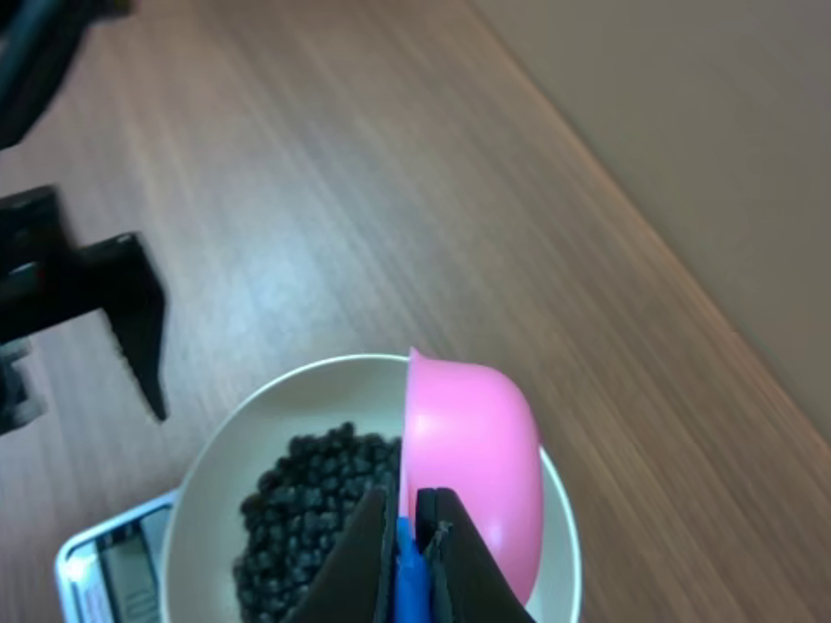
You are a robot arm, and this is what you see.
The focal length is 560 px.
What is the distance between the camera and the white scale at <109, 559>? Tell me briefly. Approximately 28.1 cm.
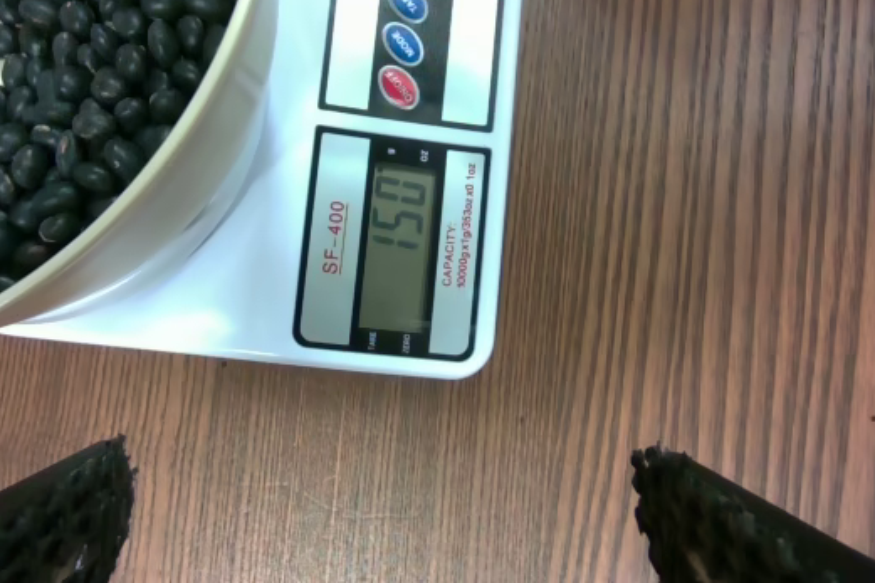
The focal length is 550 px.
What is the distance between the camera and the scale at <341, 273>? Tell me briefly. Approximately 16.7 cm.
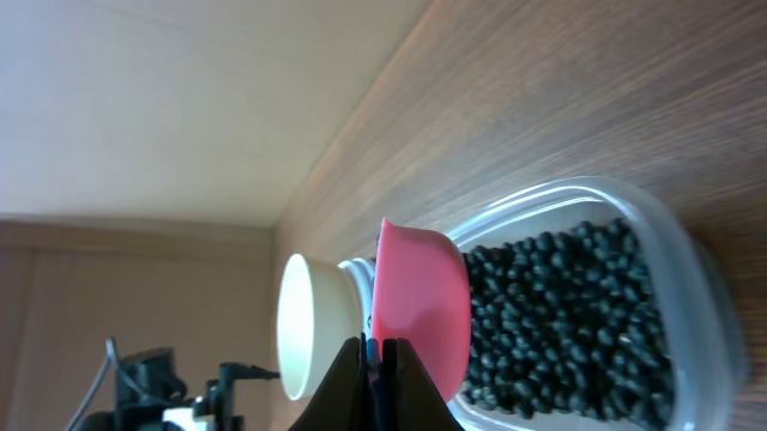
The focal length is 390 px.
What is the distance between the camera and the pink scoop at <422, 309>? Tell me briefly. Approximately 12.0 cm.
